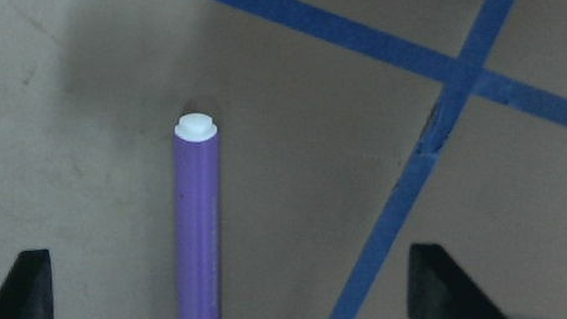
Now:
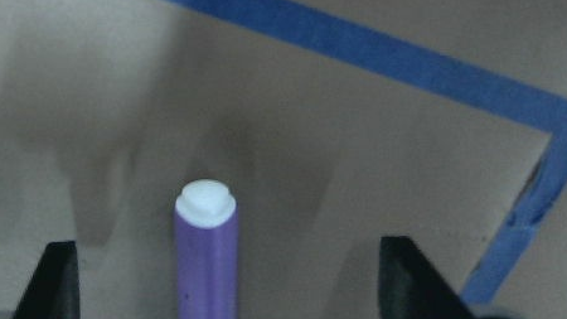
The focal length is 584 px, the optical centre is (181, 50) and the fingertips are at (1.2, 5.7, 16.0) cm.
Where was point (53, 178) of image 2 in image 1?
[94, 110]
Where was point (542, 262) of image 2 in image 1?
[443, 184]
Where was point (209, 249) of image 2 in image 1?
[198, 159]
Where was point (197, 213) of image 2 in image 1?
[189, 134]
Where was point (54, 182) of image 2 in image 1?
[95, 113]
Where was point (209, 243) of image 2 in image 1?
[198, 156]
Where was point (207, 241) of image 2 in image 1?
[196, 154]
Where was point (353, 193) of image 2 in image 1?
[302, 126]
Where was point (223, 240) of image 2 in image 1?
[208, 154]
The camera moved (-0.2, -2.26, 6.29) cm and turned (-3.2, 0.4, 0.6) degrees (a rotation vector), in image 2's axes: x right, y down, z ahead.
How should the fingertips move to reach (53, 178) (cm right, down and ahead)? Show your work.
In image 1: (94, 110)
Lens distortion: small
Without the rotation = (94, 110) rotated by (3.2, -0.4, -0.6) degrees = (91, 78)
Disparity in y = 78 − 178 = -100 px
Pixels from centre = 78 − 50 = 28 px
Depth = (focal length × move down − pixels from centre × move ahead) ÷ disparity = (584 × (-2.26) − 28 × 6.29) ÷ (-100) = (-1319.84 − 176.12) ÷ (-100) = -1495.96 ÷ (-100) = 15.0 cm
Right of the camera = (x − centre x) × depth ÷ focal length = (53 − 181) × 15.0 ÷ 584 = -3.3 cm
Down from the camera = (y − centre y) × depth ÷ focal length = (178 − 50) × 15.0 ÷ 584 = 3.3 cm
Offset = (right, down, depth) − fingertips = (-3.3, 3.3, 15.0) − (1.2, 5.7, 16.0) = (-4.5, -2.4, -1.0) cm
Is that point where the fingertips would close? no
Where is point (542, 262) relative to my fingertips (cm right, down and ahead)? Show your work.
In image 1: (443, 184)
Lens distortion: small
Without the rotation = (443, 184) rotated by (3.2, -0.4, -0.6) degrees = (436, 147)
Disparity in y = 147 − 262 = -115 px
Pixels from centre = 147 − 50 = 97 px
Depth = (focal length × move down − pixels from centre × move ahead) ÷ disparity = (584 × (-2.26) − 97 × 6.29) ÷ (-115) = (-1319.84 − 610.13) ÷ (-115) = -1929.97 ÷ (-115) = 16.8 cm
Right of the camera = (x − centre x) × depth ÷ focal length = (542 − 181) × 16.8 ÷ 584 = 10.4 cm
Down from the camera = (y − centre y) × depth ÷ focal length = (262 − 50) × 16.8 ÷ 584 = 6.1 cm
Offset = (right, down, depth) − fingertips = (10.4, 6.1, 16.8) − (1.2, 5.7, 16.0) = (9.2, 0.4, 0.8) cm
Is that point where the fingertips would close? no
